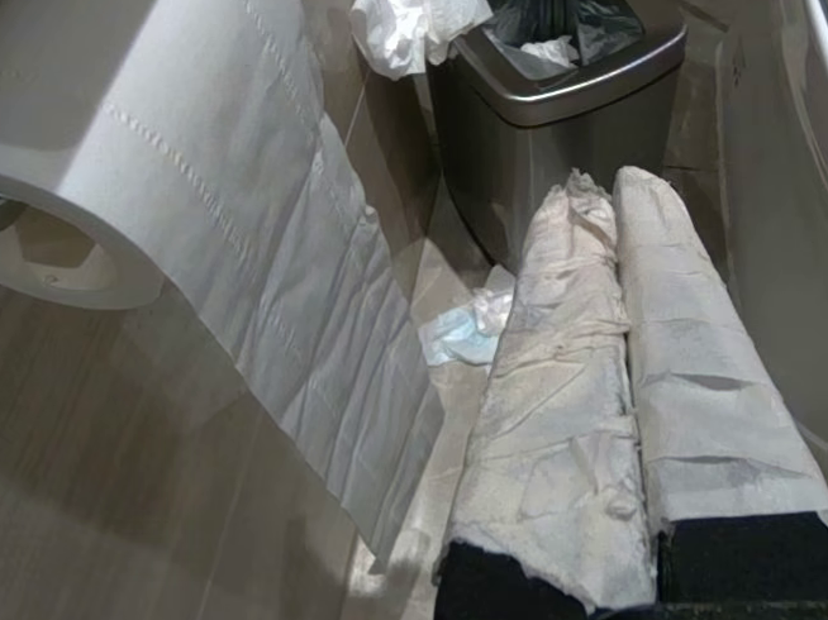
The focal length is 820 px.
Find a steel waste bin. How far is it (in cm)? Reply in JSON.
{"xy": [555, 96], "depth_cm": 60.7}
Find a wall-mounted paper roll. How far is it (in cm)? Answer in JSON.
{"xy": [124, 96], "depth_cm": 16.7}
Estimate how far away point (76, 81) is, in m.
0.16
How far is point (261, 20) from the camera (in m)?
0.21
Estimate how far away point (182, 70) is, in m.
0.18
